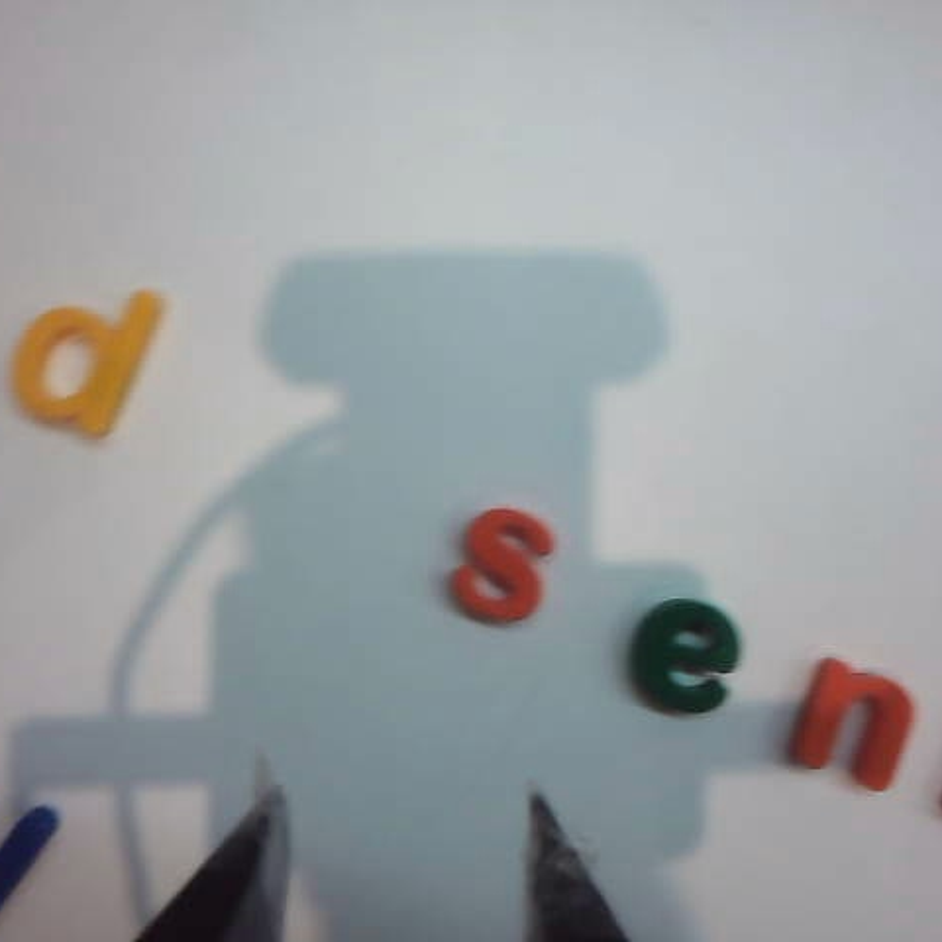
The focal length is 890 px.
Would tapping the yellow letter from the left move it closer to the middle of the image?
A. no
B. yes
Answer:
B
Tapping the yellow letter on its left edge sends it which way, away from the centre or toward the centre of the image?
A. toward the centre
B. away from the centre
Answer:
A
